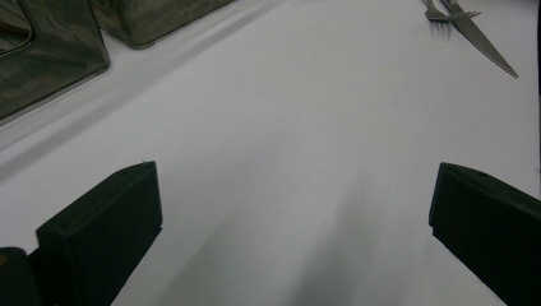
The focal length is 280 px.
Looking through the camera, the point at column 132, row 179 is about 75 millimeters away.
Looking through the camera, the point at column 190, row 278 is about 111 millimeters away.
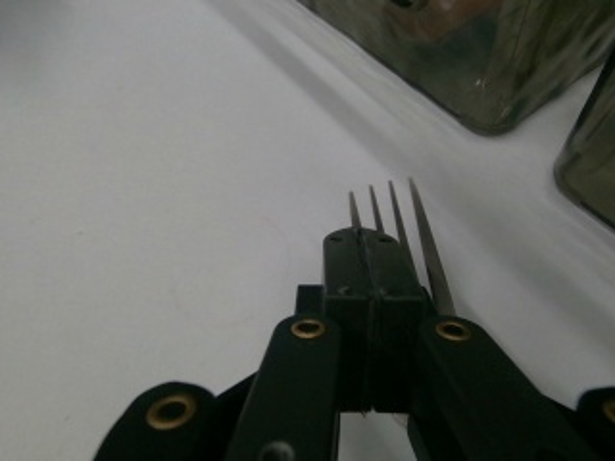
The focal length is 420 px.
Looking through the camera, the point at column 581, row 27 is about 116 millimeters away.
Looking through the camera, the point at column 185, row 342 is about 123 millimeters away.
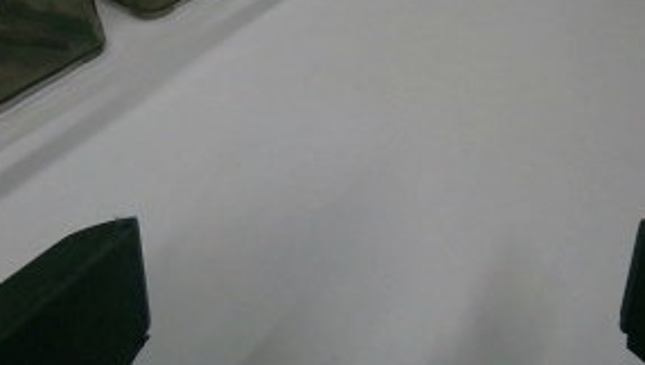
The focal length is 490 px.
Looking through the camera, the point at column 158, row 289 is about 134 millimeters away.
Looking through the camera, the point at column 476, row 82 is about 200 millimeters away.
